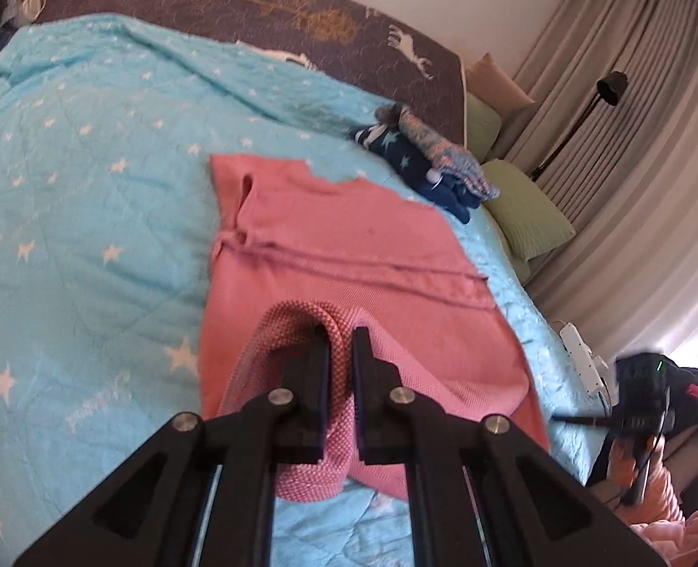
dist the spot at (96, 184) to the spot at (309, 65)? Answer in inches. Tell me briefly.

About 30.9 inches apart.

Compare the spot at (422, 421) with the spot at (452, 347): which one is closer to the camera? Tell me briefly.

The spot at (422, 421) is in front.

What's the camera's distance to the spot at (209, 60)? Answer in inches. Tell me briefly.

Somewhere near 22.0 inches.

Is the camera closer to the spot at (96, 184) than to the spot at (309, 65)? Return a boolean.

True

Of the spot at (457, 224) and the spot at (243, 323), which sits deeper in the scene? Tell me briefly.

It's the spot at (457, 224).

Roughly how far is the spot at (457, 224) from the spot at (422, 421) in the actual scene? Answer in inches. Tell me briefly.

Estimated: 22.6 inches.

